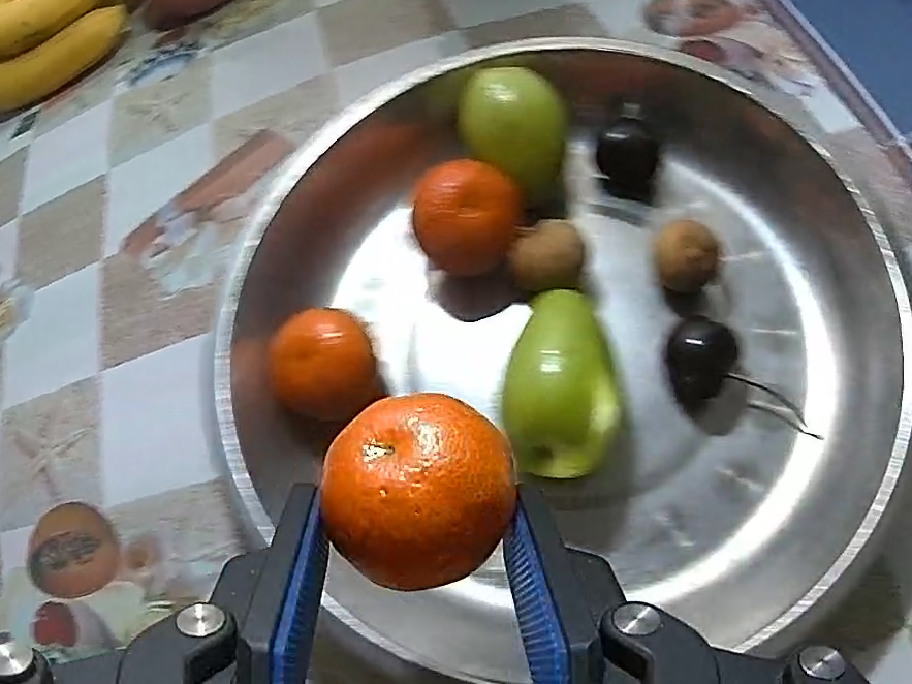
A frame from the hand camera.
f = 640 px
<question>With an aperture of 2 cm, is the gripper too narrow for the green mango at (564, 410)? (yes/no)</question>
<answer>Yes.</answer>
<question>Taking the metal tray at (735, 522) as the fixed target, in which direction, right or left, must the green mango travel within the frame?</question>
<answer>Right.</answer>
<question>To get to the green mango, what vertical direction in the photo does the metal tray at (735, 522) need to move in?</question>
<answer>Up.</answer>
